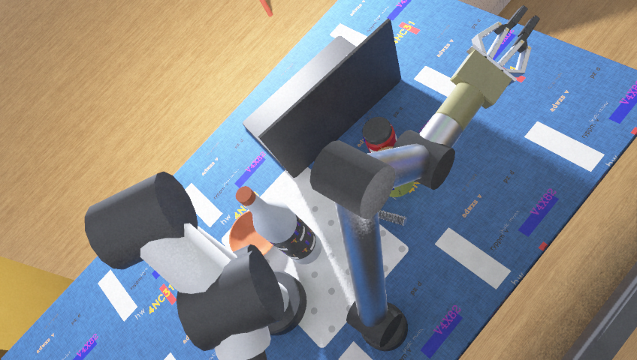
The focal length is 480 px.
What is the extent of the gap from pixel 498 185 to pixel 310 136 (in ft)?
1.348

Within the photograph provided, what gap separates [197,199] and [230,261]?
0.613 m

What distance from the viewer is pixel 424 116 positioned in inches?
43.61

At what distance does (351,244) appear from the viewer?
618mm

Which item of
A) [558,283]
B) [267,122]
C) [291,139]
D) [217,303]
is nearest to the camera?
[217,303]

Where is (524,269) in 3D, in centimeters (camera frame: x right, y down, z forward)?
(38.6, 16.8, 89.4)

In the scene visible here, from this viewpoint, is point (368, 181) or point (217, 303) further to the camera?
point (217, 303)

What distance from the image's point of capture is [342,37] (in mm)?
1281

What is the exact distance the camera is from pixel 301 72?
1277mm

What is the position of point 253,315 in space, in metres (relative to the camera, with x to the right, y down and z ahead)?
(-0.082, 0.171, 0.602)

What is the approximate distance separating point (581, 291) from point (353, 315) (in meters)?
1.112

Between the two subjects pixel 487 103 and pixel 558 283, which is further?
pixel 558 283

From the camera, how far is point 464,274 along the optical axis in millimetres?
926

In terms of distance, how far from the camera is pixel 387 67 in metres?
1.085

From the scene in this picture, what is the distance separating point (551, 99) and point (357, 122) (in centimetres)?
42.8

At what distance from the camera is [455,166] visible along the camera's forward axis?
1.028m

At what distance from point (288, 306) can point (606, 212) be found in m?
1.271

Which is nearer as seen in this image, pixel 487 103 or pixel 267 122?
pixel 487 103

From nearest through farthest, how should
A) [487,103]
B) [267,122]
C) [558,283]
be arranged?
[487,103]
[267,122]
[558,283]

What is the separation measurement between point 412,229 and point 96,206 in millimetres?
615

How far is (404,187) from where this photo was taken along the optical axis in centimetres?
100.6

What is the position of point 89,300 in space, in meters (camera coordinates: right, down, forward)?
(-0.578, 0.303, 1.201)

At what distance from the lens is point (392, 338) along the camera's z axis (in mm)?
886
